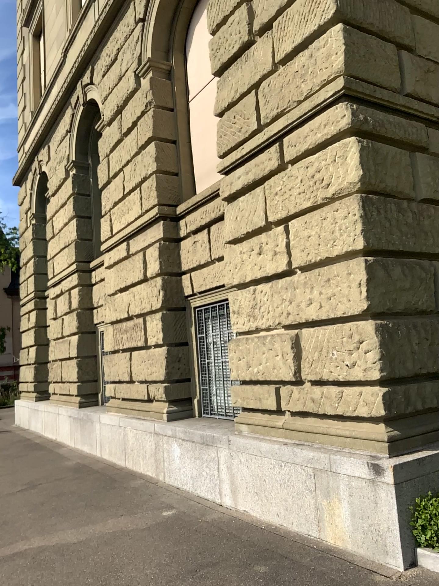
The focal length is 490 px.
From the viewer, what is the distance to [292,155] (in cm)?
455

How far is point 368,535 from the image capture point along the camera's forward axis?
11.2ft

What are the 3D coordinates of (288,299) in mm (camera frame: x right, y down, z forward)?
(636, 121, 4473)

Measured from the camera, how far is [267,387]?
4.68 metres

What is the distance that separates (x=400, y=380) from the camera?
12.8 feet

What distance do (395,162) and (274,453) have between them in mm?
2782

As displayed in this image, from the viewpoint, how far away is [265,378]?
4.71 metres

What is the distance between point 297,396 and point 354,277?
121 cm

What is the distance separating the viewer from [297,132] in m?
4.56

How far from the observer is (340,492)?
12.2 ft

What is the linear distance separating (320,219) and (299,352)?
117 centimetres

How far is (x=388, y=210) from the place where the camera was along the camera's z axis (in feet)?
13.7

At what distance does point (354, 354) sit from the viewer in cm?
382

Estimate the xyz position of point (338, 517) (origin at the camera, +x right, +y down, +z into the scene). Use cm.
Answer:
(91, 175, 371)

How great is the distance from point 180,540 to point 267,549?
2.62 ft

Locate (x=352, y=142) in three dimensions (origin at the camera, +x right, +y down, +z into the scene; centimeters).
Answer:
(111, -120, 406)
